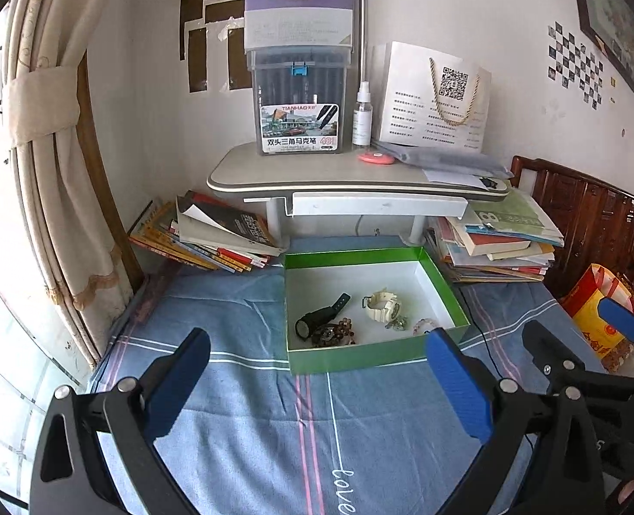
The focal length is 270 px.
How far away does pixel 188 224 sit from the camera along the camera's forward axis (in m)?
0.436

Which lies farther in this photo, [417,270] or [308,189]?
[417,270]

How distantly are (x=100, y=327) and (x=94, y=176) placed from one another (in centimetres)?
25.8

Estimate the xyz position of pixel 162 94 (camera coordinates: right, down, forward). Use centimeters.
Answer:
(-33.6, -35.3, 42.7)

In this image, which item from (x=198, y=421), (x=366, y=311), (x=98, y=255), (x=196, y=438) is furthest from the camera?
(x=366, y=311)

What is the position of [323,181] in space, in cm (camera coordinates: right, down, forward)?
(0.8, -9.5, 32.4)

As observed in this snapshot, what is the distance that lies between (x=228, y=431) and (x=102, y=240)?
348 mm

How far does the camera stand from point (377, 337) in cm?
42.3

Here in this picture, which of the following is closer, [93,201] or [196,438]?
[196,438]

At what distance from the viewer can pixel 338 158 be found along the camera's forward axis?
0.395m

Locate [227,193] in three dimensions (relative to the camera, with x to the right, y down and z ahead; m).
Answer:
(-0.114, -0.081, 0.319)

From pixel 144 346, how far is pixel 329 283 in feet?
1.211

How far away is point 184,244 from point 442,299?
501 mm

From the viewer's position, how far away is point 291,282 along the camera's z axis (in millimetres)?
487

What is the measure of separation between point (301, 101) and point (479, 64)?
18.97 inches

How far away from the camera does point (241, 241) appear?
1.649ft

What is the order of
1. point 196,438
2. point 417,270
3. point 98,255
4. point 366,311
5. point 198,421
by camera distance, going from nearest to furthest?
point 196,438 < point 198,421 < point 98,255 < point 366,311 < point 417,270

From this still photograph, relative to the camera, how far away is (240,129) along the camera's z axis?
1.665 feet

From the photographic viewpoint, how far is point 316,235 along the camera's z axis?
692 millimetres

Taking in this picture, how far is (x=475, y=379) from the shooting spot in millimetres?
71

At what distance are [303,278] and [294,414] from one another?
0.253 metres

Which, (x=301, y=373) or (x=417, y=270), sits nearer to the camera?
(x=301, y=373)

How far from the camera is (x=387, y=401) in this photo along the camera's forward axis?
0.332m
